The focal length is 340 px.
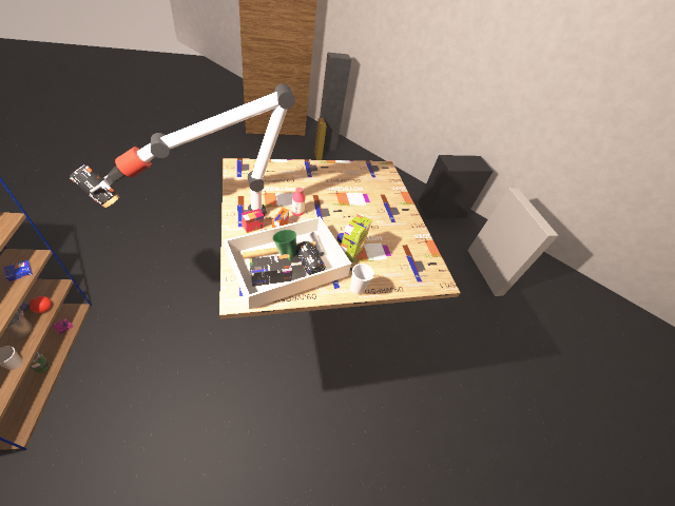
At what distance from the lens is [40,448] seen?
152.5cm

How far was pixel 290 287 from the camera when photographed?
1131 millimetres

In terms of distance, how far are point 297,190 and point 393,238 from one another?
45.3cm

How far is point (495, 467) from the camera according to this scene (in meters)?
1.764

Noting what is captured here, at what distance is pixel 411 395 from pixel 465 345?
548 mm

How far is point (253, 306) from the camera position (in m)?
1.107

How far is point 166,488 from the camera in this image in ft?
4.921

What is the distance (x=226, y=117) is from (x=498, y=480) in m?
2.092

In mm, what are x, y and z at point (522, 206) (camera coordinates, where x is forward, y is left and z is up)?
(2242, -1235, 313)

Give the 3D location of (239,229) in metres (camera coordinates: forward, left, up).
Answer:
(1.339, 0.389, 0.095)

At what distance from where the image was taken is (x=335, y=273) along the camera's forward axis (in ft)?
3.970

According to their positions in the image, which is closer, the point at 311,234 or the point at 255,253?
the point at 255,253

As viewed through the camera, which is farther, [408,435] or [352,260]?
[408,435]

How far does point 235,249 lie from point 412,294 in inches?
26.78

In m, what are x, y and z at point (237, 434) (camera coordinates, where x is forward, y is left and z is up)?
(1.681, 0.499, -0.910)

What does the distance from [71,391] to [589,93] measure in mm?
3540

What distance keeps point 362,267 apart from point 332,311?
43.60 inches

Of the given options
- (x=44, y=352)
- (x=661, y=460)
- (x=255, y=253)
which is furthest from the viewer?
(x=661, y=460)

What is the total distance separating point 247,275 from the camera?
119.4cm

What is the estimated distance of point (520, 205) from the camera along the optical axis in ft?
7.411

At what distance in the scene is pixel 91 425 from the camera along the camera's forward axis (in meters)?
1.613

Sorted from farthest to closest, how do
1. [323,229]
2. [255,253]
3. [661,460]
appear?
[661,460], [323,229], [255,253]

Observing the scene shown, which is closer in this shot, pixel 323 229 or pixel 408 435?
pixel 323 229
